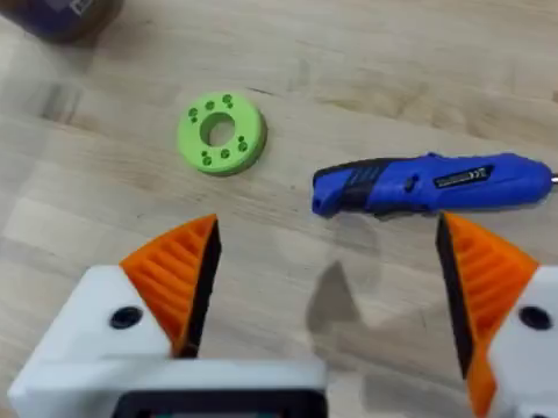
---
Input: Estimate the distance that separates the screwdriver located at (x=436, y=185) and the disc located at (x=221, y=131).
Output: ~22.8cm
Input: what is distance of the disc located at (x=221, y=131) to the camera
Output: ~45.4cm
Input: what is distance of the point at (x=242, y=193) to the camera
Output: ~43.5cm
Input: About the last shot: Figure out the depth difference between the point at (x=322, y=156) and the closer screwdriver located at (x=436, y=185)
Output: ~7.6cm
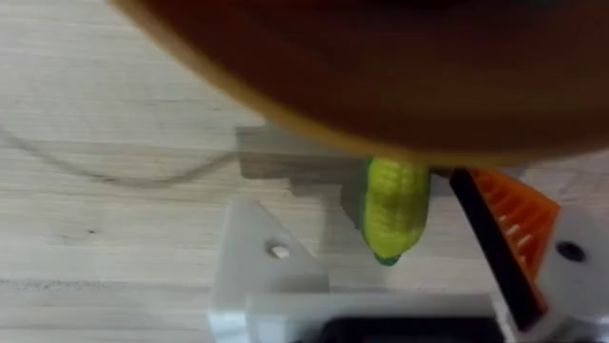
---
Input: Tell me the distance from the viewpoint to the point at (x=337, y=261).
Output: ~22.9cm
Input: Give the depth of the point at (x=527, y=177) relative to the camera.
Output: ~19.4cm
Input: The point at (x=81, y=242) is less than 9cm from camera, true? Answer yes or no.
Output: No
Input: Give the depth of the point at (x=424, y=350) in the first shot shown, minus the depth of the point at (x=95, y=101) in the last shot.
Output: 19.3cm
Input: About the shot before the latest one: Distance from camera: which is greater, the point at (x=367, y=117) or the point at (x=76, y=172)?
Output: The point at (x=76, y=172)
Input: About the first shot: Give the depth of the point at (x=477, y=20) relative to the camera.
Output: ~41.3cm
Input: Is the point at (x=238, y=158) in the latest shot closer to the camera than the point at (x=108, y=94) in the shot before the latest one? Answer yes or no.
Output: Yes
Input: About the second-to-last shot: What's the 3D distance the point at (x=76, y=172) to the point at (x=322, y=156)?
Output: ~27.5cm
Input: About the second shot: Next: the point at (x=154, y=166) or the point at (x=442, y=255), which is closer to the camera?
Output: The point at (x=154, y=166)
